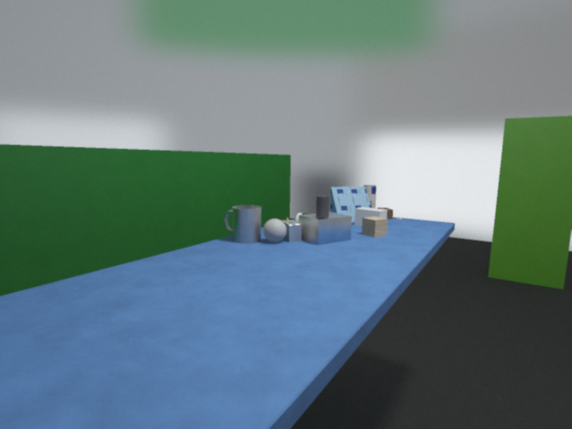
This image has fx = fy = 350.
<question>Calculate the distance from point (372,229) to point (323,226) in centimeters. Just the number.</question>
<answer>19</answer>
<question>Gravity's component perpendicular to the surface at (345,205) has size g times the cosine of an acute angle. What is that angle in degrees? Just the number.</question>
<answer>54</answer>
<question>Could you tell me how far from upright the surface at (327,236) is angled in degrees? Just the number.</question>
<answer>0</answer>
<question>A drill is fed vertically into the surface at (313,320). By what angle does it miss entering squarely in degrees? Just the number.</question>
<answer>0</answer>
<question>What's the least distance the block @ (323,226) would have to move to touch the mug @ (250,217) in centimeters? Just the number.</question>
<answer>11</answer>
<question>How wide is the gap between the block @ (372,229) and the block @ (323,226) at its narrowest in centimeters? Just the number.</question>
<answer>8</answer>
